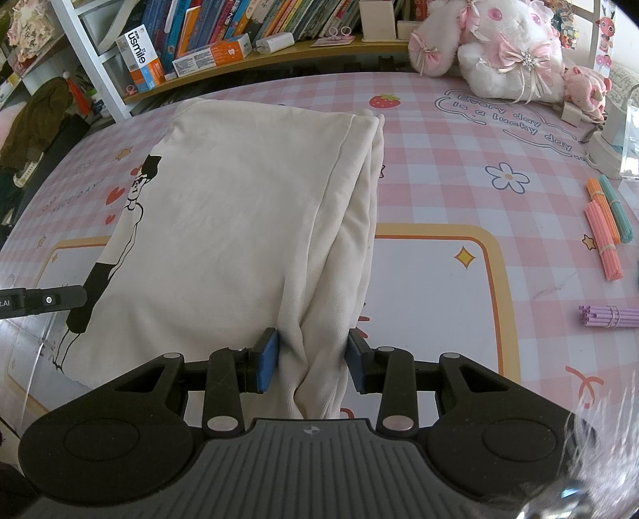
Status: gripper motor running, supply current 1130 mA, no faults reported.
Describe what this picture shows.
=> A black gripper holds the edge of a folded cream cloth with a black drawing on it, on a table with a pink and white checked cover, with books and plush toys behind.
What's the camera depth reading for the point located at (239, 223)? No need to be exact.
=> 0.21 m.
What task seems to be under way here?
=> The grippers seem to be folding or handling a piece of cream fabric.
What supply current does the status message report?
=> 1130 mA
Which is farther out, the pink checked table cover located at (459, 191) or the surface at (295, 407)?
=> The pink checked table cover located at (459, 191).
What's the camera's distance to the surface at (131, 360)? No need to be exact.
=> 0.15 m.
